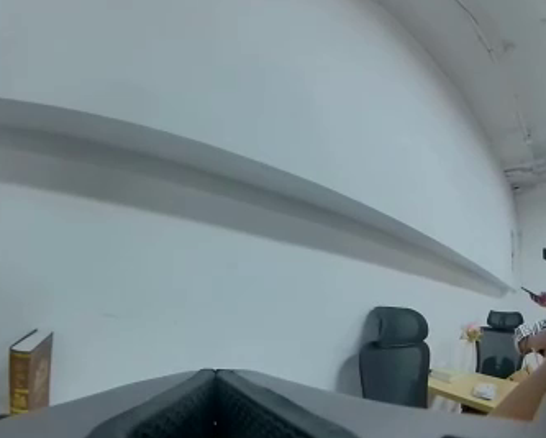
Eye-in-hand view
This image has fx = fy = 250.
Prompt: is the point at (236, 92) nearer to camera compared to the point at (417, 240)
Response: Yes

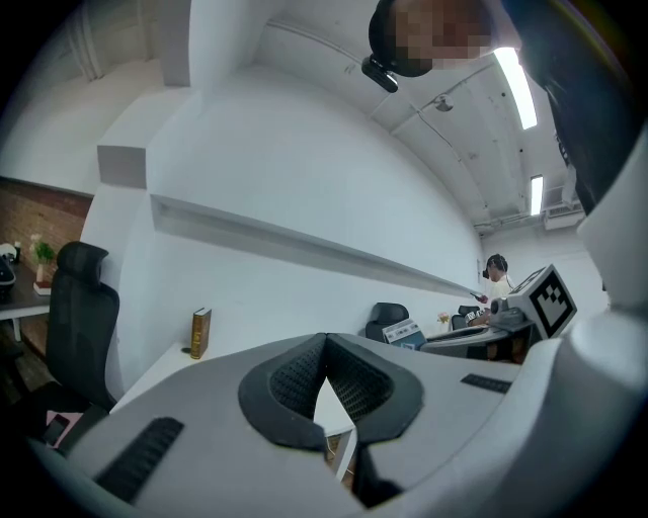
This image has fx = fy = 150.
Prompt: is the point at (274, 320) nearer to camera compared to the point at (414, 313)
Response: Yes

